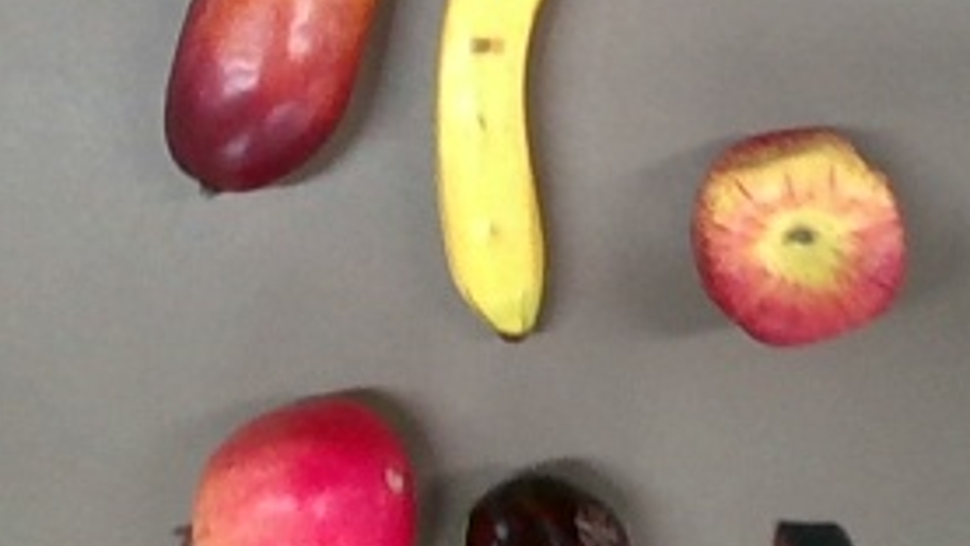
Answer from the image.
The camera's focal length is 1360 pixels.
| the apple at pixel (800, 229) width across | 0.07 meters |
